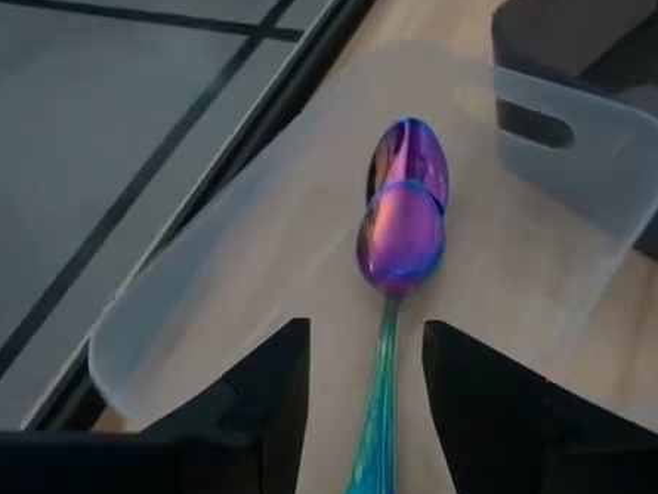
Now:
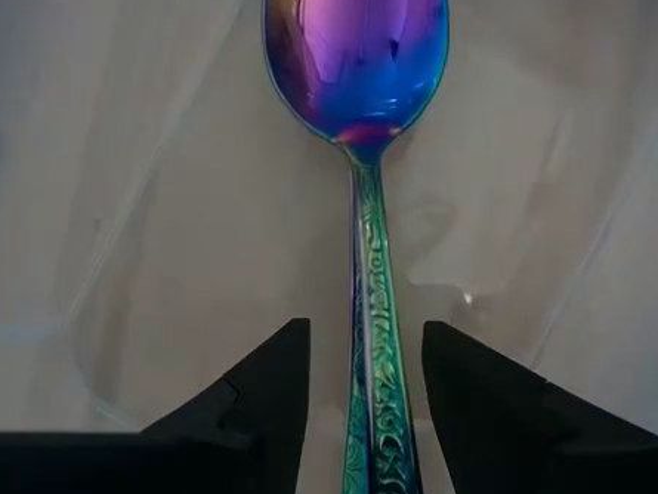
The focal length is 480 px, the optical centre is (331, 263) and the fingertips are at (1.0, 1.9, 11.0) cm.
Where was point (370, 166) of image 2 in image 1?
[394, 309]
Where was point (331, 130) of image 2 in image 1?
[376, 290]
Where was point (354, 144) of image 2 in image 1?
[386, 296]
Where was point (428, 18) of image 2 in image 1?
[430, 235]
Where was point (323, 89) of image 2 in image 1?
[377, 263]
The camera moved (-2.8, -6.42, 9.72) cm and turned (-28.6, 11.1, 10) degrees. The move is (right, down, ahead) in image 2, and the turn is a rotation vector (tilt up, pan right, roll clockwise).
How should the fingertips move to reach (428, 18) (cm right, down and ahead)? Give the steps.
In image 1: (430, 235)
Lens distortion: small
Corrected for the turn = (430, 235) rotated by (28.6, -11.1, -10) degrees = (312, -44)
Shift in x = 312 - 428 = -116 px
Pixels from centre = 312 - 331 = -19 px
Depth = (focal length * move right - pixels from centre * move ahead) / shift = (480 * (-2.8) - (-19) * 9.72) / (-116) = (-1344 - (-184.68)) / (-116) = -1159.32 / (-116) = 10.0 cm
Right of the camera = (x - centre x) * depth / focal length = (428 - 331) * 10.0 / 480 = 2.0 cm
Down from the camera = (y - centre y) * depth / focal length = (18 - 263) * 10.0 / 480 = -5.1 cm
Offset = (right, down, depth) - fingertips = (2.0, -5.1, 10.0) - (1.0, 1.9, 11.0) = (1.0, -7.0, -1.0) cm
Would the fingertips close on that exact spot? no
